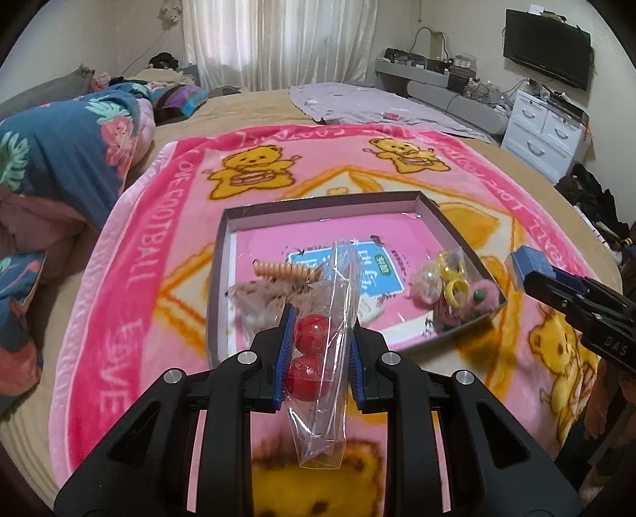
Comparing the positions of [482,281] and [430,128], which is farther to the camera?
[430,128]

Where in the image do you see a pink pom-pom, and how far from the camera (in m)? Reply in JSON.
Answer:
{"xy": [487, 296], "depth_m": 0.204}

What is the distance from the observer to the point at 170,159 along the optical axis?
1.586ft

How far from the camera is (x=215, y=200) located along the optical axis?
393mm

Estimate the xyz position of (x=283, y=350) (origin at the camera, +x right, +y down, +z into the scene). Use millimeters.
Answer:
(-12, 33, 82)

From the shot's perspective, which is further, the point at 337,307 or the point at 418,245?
the point at 418,245

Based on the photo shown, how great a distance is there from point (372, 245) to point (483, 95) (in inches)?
82.37

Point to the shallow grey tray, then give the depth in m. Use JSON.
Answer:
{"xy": [216, 278], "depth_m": 0.244}

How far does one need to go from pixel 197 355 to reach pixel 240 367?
0.182 metres

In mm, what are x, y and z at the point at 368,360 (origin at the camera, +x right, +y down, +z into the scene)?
(18, 35, 78)

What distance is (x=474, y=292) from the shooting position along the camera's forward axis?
21.1 cm

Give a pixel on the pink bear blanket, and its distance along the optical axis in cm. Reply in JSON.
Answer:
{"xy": [131, 254], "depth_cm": 30.2}

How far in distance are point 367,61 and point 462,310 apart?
120.38 inches

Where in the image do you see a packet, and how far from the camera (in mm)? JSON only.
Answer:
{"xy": [454, 278], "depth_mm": 246}

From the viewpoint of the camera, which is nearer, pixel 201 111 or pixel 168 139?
pixel 168 139

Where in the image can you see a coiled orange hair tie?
[284, 270]

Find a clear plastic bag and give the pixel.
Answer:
[332, 358]

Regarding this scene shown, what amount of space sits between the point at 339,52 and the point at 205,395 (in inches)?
118.40

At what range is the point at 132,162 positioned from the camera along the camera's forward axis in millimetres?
499

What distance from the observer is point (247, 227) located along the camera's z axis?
336 mm

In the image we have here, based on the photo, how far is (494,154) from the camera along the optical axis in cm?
66.3

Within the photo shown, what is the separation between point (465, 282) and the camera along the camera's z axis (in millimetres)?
244

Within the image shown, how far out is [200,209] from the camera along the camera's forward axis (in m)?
0.376
